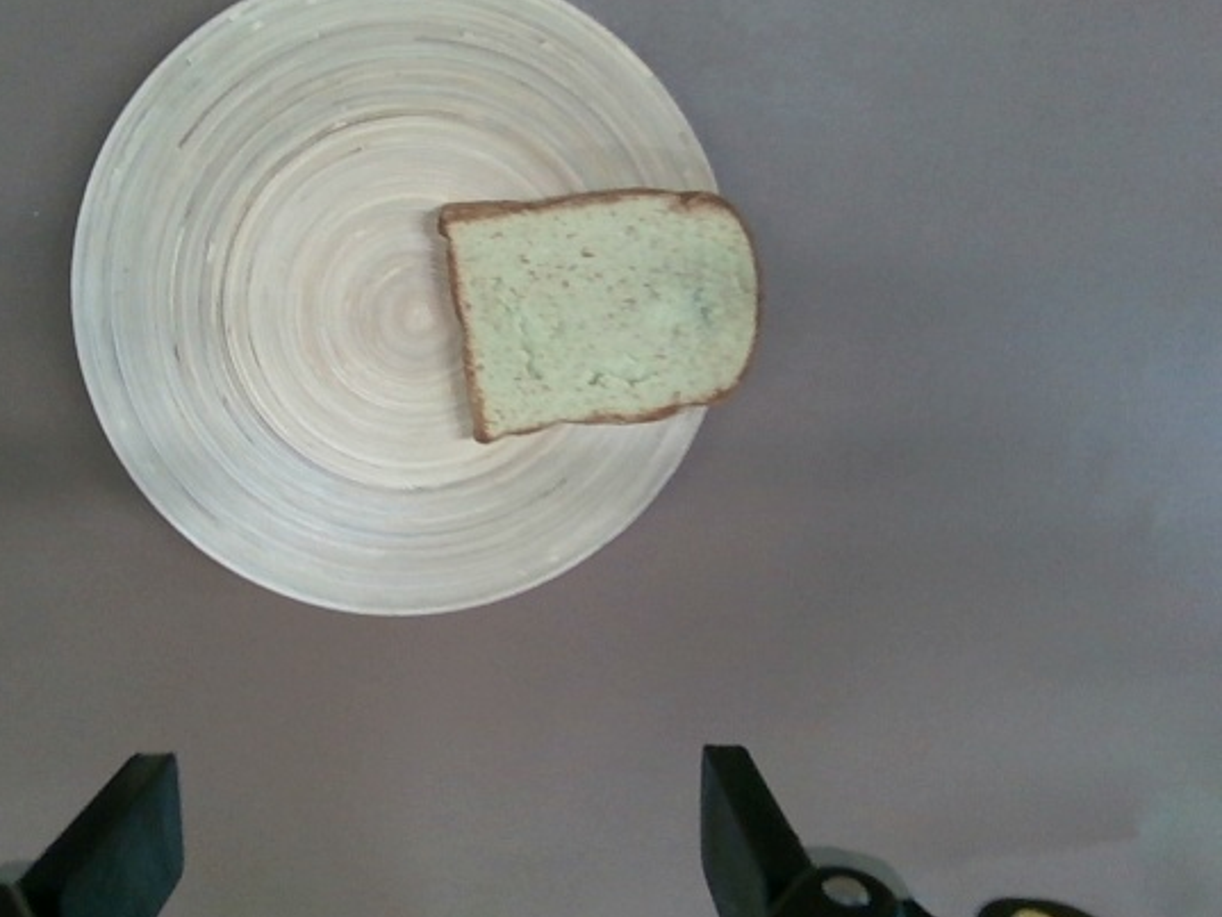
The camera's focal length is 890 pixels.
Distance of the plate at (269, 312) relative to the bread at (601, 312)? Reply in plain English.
It's about 0.158 meters.
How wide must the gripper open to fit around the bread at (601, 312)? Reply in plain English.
It measures about 0.141 meters.
